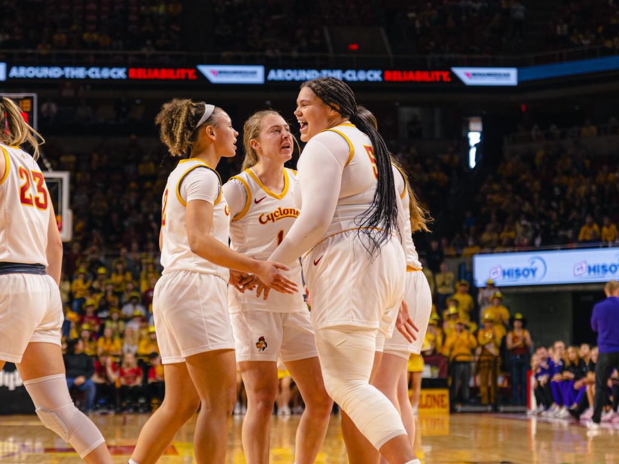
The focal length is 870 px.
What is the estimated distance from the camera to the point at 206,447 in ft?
14.5

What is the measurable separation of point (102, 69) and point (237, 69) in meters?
3.58

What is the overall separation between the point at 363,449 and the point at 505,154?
22.7 meters

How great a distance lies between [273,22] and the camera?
26456 mm

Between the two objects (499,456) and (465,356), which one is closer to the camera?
(499,456)

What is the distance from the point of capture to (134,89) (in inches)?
946

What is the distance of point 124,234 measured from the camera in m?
21.6

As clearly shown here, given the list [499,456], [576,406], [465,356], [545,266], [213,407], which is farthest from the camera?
[545,266]

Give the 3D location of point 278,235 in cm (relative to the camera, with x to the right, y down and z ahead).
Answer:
(-19, 2, 529)

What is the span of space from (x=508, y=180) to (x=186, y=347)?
67.9 feet

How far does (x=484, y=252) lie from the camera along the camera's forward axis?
63.7 feet

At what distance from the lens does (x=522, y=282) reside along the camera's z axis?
18.7 m

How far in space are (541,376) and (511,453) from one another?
6.25m

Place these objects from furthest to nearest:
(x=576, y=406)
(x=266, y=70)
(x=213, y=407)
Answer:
(x=266, y=70)
(x=576, y=406)
(x=213, y=407)

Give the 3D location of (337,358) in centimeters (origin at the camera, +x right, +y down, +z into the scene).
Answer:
(14, 60, 416)

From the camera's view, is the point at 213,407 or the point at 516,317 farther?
the point at 516,317

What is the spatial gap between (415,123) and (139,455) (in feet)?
78.5

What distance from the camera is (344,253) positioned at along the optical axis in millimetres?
4231

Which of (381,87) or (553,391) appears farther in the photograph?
(381,87)

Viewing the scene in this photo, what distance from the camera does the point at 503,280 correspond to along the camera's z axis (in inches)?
745

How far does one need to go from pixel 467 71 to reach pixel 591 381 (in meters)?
12.9

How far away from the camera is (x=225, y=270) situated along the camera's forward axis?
4715mm

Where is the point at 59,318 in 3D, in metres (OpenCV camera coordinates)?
(-1.28, 0.44, 4.45)
